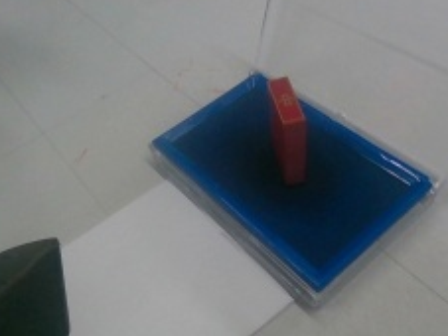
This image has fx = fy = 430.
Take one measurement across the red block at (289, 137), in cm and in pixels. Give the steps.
Real span ≈ 5.2 cm
Edge pixels: (281, 78), (296, 183)
Apparent span = √((296 - 281)² + (183 - 78)²) = 106 px
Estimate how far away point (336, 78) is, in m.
0.269
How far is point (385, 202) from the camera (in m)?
0.208
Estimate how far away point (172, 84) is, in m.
0.304
